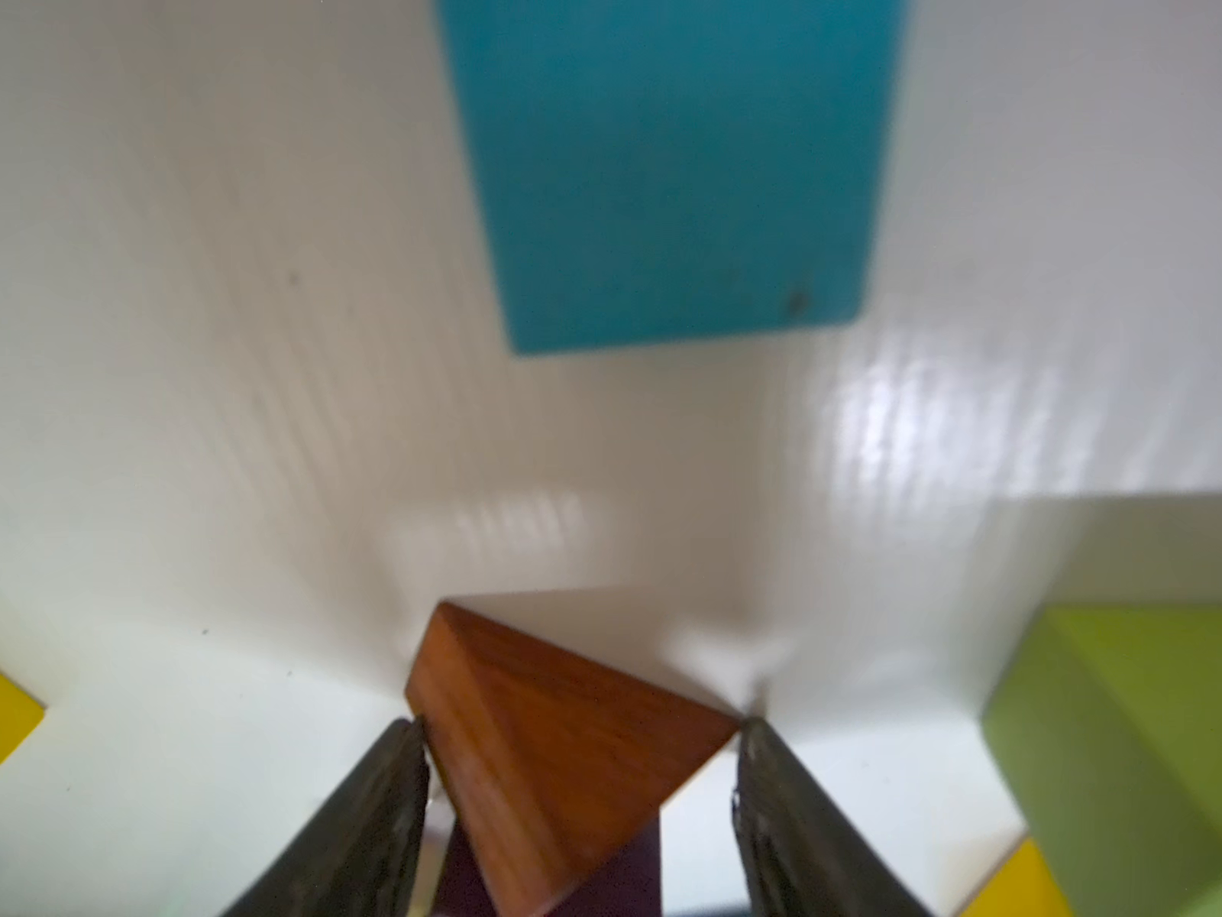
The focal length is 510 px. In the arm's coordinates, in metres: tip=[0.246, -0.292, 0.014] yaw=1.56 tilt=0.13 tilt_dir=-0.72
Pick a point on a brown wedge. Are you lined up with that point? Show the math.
Brown wedge: at (547, 762)
Spot straight below the gripper: (581, 746)
Offset right in the picture ≈ -0.004 m
Offset up in the picture ≈ 0.016 m, ignoring height (the point only appears below the landing spot because of the viewpoint)
Picture right, in the arm's axes = (cos(yaw), sin(yaw)) = (cos(1.56), sin(1.56)) = (0.011, 1.000)
Picture up, in the arm's axes = (-sin(yaw), cos(yaw)) = (-1.000, 0.011)
Move = offset right × picture right + offset up × picture up = -0.004 × (0.011, 1.000) + 0.016 × (-1.000, 0.011) = (-0.016, -0.004) m
New position = tip + move = (0.246, -0.292) + (-0.016, -0.004) = (0.230, -0.296) m
Length of the move = √((-0.016)² + (-0.004)²) = 0.016 m
Lined up (within 0.02 m)? 0.016 < 0.02, so yes
